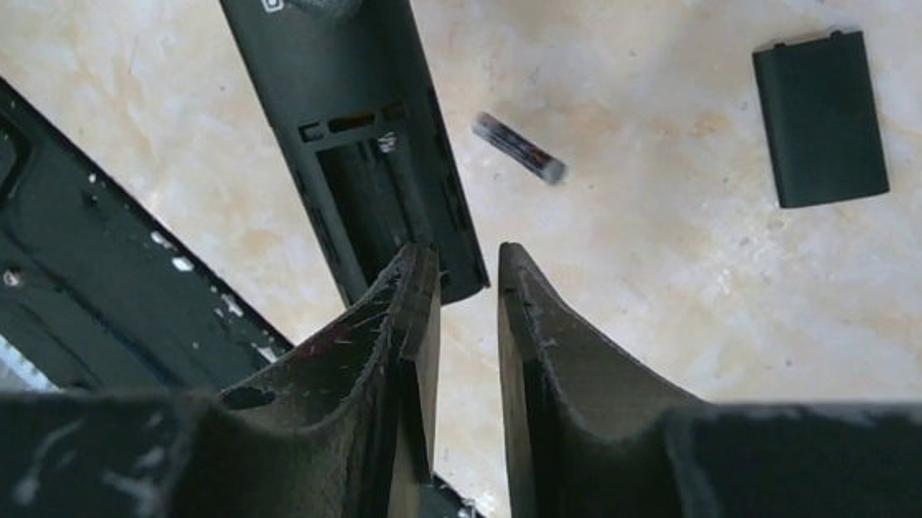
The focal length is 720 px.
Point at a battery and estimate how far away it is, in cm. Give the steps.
Pixel: (543, 165)
Edge pixels: (476, 120), (564, 178)
Span in the image = √((564 − 476)² + (178 − 120)²) = 105 px
Physical span ≈ 4.5 cm
Depth = focal length × physical span ÷ span in the image = 720 × 4.5 ÷ 105 = 30.9 cm
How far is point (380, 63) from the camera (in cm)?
15.7
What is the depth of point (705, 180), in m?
0.288
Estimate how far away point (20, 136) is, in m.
0.357
